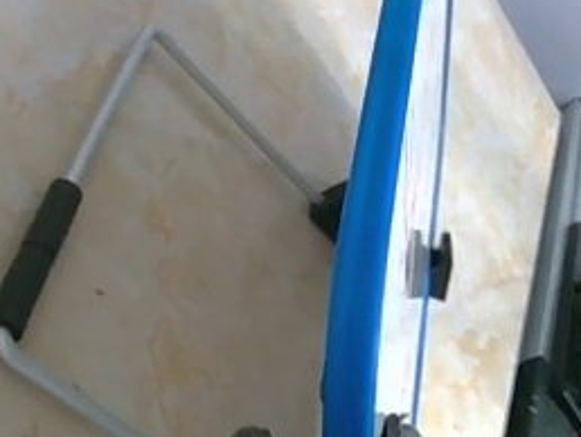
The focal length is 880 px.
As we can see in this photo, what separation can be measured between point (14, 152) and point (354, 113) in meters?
0.220

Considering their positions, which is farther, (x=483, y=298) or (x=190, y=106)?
(x=483, y=298)

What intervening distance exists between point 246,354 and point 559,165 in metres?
0.486

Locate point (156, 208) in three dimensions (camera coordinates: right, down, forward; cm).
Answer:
(-4.4, -0.3, 29.6)

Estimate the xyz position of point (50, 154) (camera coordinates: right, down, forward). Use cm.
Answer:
(-7.1, -1.8, 26.9)

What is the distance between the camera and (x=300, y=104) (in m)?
0.406

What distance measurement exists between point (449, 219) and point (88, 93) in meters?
0.251

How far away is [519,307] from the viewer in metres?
0.525

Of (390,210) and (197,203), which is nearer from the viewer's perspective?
(390,210)

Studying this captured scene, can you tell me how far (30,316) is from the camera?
0.237 metres

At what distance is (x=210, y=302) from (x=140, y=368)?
45 millimetres

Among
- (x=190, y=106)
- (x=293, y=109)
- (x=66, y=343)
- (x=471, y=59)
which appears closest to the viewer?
(x=66, y=343)

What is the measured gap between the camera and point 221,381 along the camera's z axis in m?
0.286

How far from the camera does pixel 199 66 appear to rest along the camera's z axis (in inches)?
13.90

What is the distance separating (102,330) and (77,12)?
114 millimetres

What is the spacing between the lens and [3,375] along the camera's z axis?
222 mm

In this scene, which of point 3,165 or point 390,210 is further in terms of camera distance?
point 3,165

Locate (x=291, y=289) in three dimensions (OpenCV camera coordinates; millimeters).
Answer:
(1, 28, 341)

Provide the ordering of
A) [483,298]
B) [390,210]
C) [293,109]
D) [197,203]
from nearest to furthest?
1. [390,210]
2. [197,203]
3. [293,109]
4. [483,298]

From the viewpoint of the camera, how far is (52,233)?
0.251 m

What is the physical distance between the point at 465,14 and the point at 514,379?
292 mm

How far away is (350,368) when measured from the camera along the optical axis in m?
0.099

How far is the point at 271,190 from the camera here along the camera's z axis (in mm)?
357
